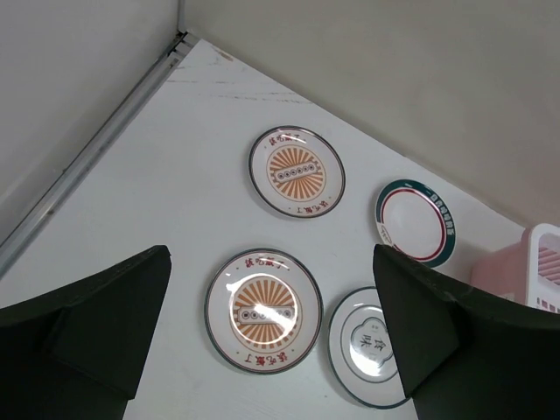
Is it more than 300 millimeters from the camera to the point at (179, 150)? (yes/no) Yes.
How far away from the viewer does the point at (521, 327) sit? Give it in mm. 59 millimeters.
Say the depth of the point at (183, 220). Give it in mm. 520 millimeters.
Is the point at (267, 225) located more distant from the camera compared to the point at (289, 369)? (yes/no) Yes.
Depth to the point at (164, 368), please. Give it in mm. 445 millimeters.
